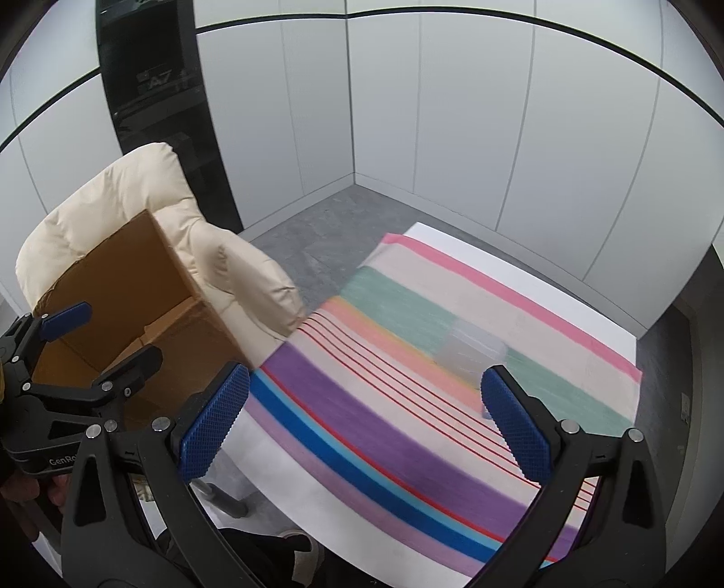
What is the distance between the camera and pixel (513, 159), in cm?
That's 89.6 centimetres.
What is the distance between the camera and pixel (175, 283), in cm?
That's 45.5 centimetres.
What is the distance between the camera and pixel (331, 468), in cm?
That's 27.1 centimetres.
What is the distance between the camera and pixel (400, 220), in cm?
That's 135.9 centimetres.
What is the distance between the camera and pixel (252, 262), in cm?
That's 41.0 centimetres.
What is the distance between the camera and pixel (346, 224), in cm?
That's 135.1 centimetres.
